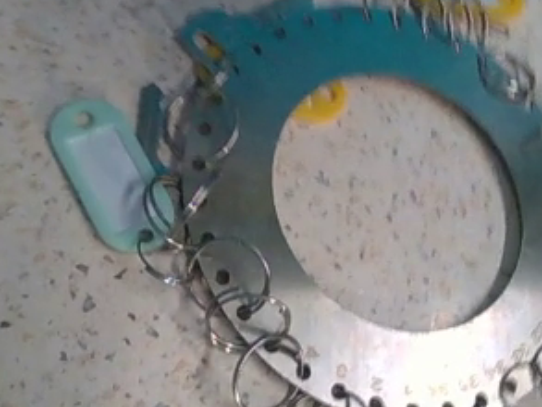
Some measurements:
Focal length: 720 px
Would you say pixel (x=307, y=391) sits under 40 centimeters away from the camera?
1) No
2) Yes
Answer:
2
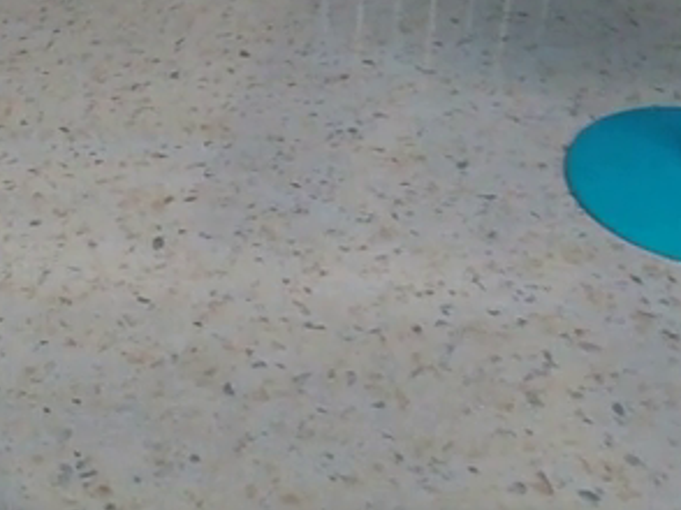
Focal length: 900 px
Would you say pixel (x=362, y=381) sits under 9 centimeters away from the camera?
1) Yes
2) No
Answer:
2
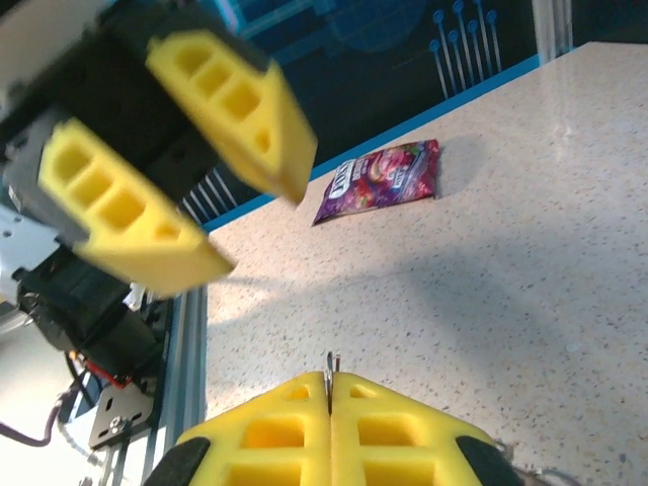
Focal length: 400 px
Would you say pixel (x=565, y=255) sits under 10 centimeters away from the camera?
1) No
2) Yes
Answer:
1
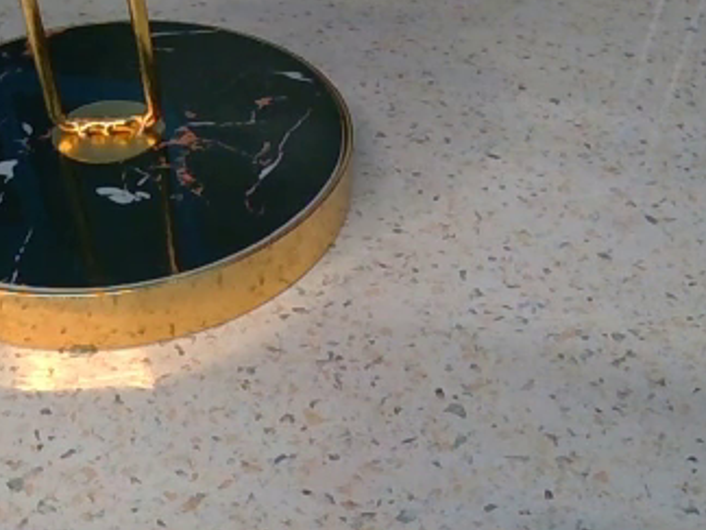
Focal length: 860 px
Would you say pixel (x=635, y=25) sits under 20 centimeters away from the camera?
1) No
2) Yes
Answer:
1
